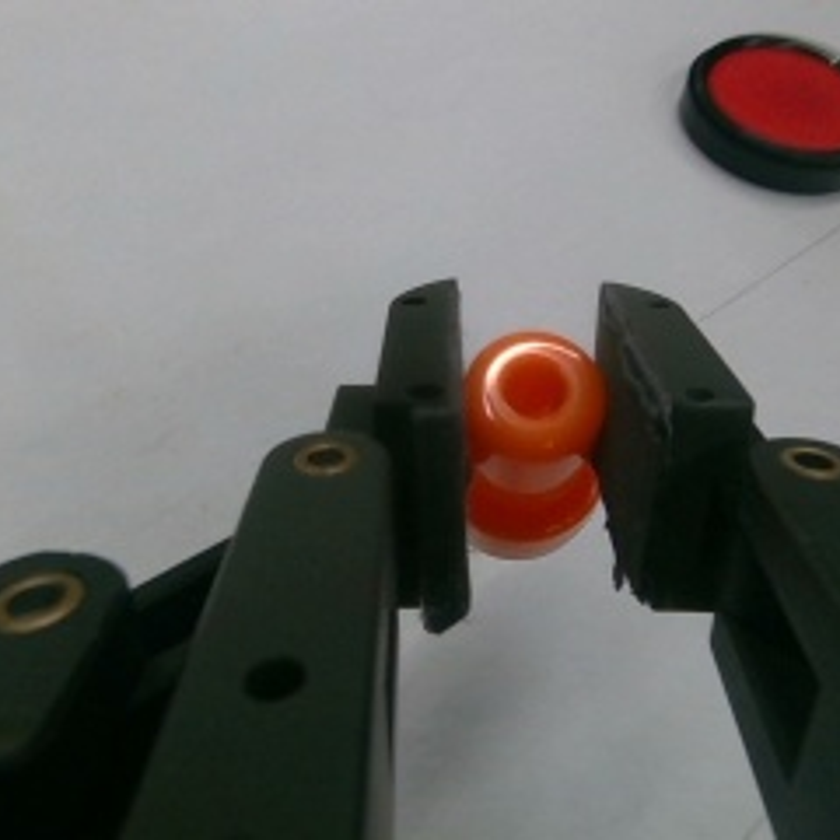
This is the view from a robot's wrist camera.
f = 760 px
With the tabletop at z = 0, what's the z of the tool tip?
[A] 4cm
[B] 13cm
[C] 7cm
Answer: C
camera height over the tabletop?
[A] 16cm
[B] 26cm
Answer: A
